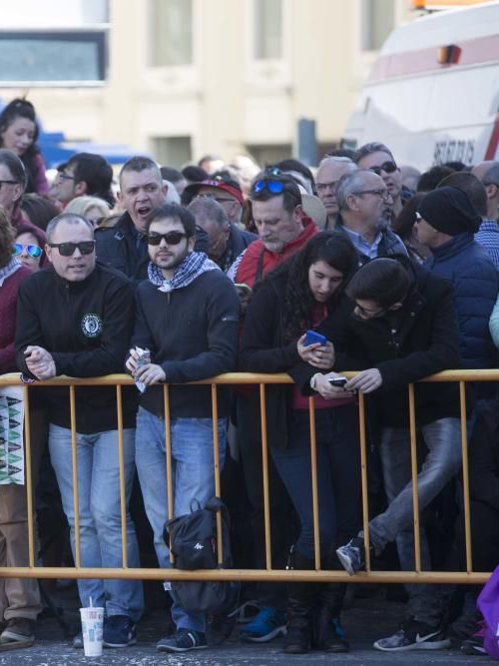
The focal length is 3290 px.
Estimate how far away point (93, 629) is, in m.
14.211
